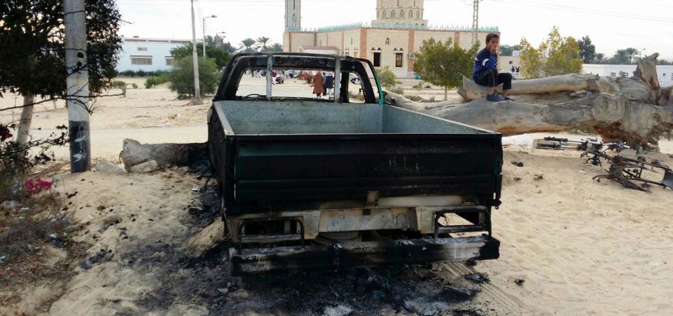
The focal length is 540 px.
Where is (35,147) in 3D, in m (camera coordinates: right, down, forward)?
(-6.32, -0.21, 11.25)

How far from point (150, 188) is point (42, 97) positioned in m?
1.82

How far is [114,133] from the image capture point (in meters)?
15.2

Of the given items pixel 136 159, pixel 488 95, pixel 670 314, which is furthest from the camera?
pixel 488 95

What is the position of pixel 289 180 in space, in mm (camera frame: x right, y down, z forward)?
(-317, 149, 3600)

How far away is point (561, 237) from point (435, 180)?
10.3 feet

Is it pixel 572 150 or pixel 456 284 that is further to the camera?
pixel 572 150

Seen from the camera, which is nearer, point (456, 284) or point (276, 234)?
point (276, 234)

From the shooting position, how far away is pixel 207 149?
26.7 feet

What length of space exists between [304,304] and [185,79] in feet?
97.2

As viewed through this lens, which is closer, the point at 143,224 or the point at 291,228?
the point at 291,228

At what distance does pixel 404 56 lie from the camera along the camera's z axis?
62.7 metres

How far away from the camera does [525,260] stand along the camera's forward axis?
17.6 ft

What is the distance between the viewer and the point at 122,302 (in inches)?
160

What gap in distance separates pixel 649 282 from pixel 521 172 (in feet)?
14.3

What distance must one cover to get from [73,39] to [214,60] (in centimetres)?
3200

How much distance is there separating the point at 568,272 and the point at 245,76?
47.2 meters

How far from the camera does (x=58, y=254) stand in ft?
16.8

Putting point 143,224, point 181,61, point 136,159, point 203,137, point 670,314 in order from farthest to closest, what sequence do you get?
point 181,61 > point 203,137 > point 136,159 > point 143,224 > point 670,314

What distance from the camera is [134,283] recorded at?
4.40 meters

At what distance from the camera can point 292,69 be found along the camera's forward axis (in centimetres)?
661

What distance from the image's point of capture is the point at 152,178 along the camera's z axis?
7.75m

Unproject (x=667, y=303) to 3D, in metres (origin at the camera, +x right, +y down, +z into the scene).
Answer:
(2.76, 1.22, 4.48)
